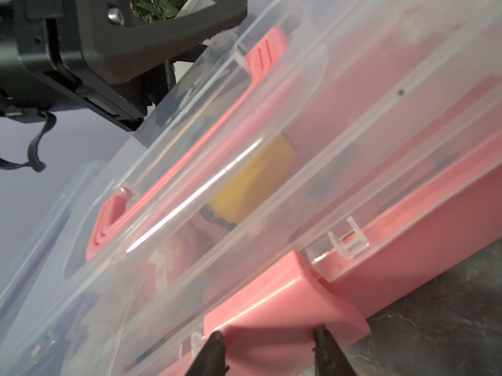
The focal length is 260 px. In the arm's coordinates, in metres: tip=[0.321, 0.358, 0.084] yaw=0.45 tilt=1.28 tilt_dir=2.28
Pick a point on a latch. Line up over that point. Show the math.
Latch: at (276, 295)
Going straight down, the gripper lands at: (268, 348)
Gap right in the image ≈ 0.015 m
Gap up in the image ≈ 0.010 m
Image right, in the arm's axes = (cos(yaw), sin(yaw)) = (cos(0.45), sin(0.45)) = (0.900, 0.435)
Image up, in the arm's axes = (-sin(yaw), cos(yaw)) = (-0.435, 0.900)
Move = gap right × image right + gap up × image up = 0.015 × (0.900, 0.435) + 0.010 × (-0.435, 0.900) = (0.009, 0.016) m
Goal = tip + move = (0.321, 0.358) + (0.009, 0.016) = (0.330, 0.374) m
Length of the move = √(0.009² + 0.016²) = 0.018 m
Lined up to begin with (within 0.02 m)? 0.018 < 0.02, so yes
